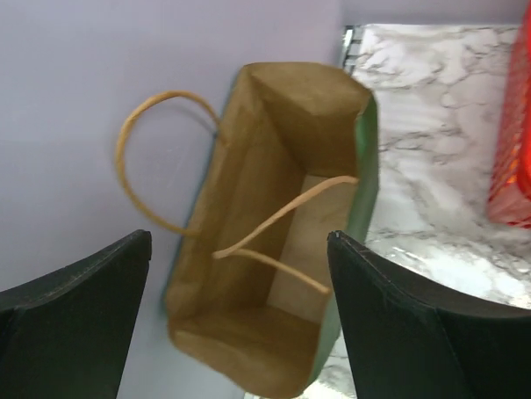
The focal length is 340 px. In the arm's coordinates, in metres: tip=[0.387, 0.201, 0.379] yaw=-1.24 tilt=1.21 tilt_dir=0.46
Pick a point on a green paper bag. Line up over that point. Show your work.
Green paper bag: pixel (269, 241)
Spot straight below the gripper: (333, 282)
Gap right in the image ≈ -0.068 m
Gap up in the image ≈ 0.046 m
Image right, in the arm's axes = (cos(yaw), sin(yaw)) = (cos(-1.24), sin(-1.24)) = (0.325, -0.946)
Image up, in the arm's axes = (-sin(yaw), cos(yaw)) = (0.946, 0.325)
Move = gap right · image right + gap up · image up = -0.068 · (0.325, -0.946) + 0.046 · (0.946, 0.325) = (0.021, 0.079) m
Goal = tip + move = (0.387, 0.201) + (0.021, 0.079) = (0.408, 0.280) m
Length of the move = √(0.021² + 0.079²) = 0.082 m
Lined up to begin with (within 0.02 m)? 0.082 ≥ 0.02, so no
